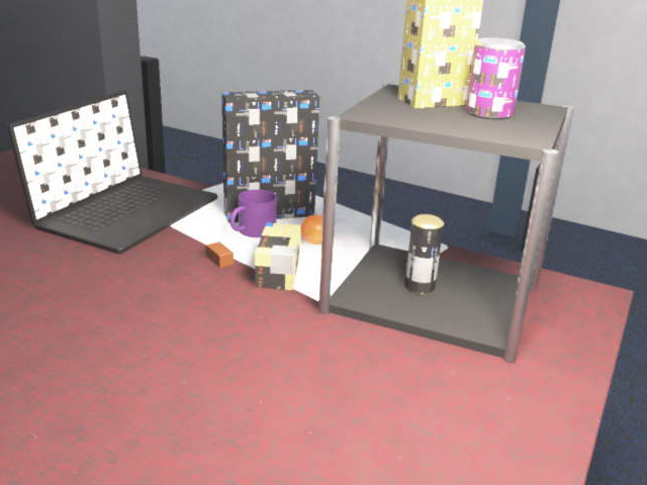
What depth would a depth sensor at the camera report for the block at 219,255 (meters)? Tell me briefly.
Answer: Around 1.28 m.
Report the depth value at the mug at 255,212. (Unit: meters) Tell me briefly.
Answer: 1.39 m, roughly.
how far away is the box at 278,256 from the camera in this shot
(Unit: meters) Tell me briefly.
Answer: Somewhere near 1.20 m.
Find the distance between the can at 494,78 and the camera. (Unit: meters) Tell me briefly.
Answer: The camera is 1.02 m from the can at 494,78.
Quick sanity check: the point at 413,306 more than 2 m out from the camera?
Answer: No.
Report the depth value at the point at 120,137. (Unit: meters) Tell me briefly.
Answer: Roughly 1.59 m from the viewpoint.
